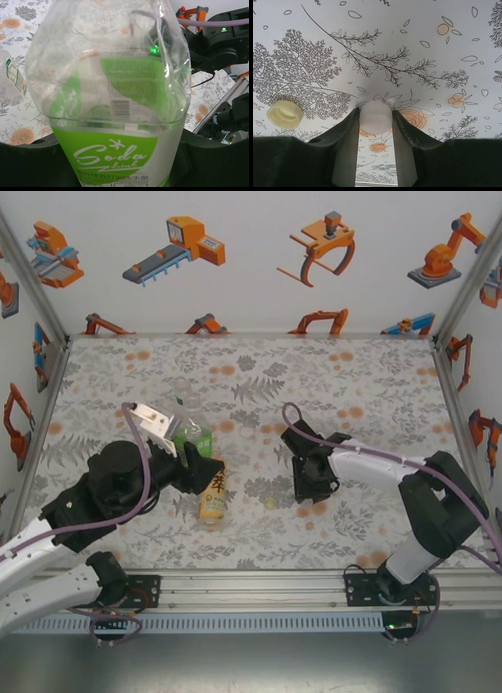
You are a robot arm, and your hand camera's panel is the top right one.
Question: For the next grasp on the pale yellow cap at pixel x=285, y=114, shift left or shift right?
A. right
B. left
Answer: B

